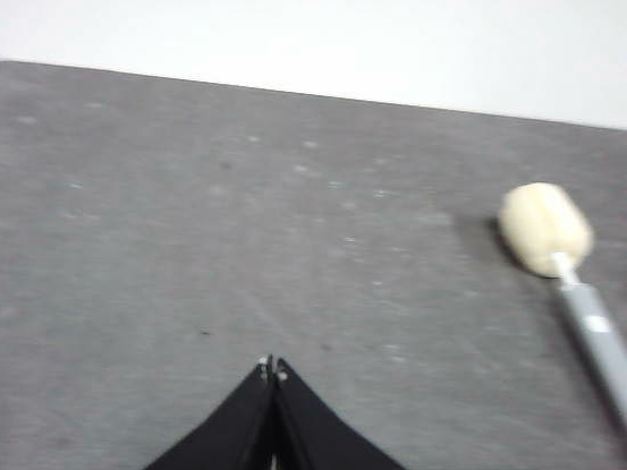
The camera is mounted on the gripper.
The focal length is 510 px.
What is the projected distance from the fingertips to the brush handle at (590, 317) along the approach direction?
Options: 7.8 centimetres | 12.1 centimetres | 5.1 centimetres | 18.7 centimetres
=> 18.7 centimetres
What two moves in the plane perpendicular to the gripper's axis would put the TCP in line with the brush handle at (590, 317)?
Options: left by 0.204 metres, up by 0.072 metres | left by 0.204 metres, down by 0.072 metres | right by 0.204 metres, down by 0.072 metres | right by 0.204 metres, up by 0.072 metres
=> right by 0.204 metres, down by 0.072 metres
